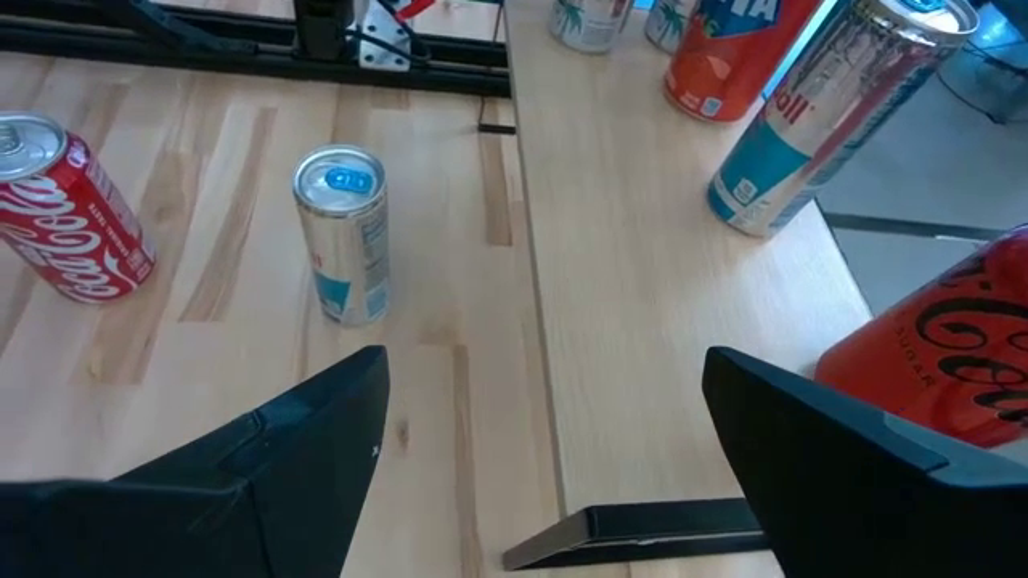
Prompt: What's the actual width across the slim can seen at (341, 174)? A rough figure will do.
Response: ~5 centimeters.

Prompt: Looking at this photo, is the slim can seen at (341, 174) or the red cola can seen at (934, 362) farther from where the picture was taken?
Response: The slim can.

